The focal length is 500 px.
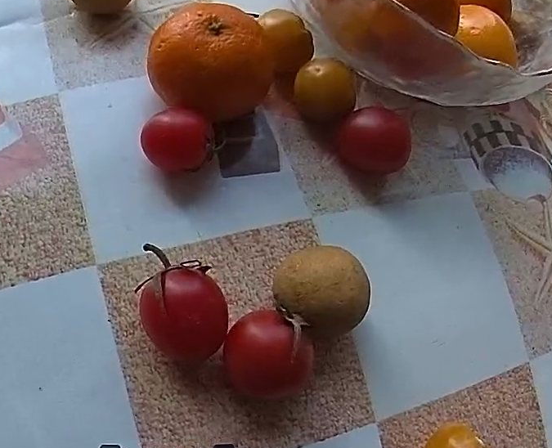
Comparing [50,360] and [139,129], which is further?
[139,129]

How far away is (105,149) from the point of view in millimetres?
149

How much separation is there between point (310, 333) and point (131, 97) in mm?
95

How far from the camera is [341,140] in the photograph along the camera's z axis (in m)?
0.160

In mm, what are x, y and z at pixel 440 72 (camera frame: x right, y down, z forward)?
(54, -50, 153)

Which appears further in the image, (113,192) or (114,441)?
(113,192)

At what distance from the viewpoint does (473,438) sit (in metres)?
0.124

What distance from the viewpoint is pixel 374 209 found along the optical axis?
164 mm

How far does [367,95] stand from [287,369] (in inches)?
4.43

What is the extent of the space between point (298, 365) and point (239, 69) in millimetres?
83

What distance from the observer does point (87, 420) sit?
0.381ft

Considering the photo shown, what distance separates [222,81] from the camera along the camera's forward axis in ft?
0.459

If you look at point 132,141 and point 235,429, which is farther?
point 132,141

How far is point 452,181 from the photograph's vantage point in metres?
0.179

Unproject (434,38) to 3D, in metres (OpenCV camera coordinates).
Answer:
(0.048, -0.056, 0.138)

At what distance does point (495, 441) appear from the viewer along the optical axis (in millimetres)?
144

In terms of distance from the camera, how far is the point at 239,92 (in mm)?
145

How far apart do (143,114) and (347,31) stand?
0.072m

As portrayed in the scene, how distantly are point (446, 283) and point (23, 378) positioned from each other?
0.132 metres

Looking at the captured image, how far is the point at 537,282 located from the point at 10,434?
0.601 ft

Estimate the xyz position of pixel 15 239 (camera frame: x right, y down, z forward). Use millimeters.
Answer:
(-74, 2, 131)
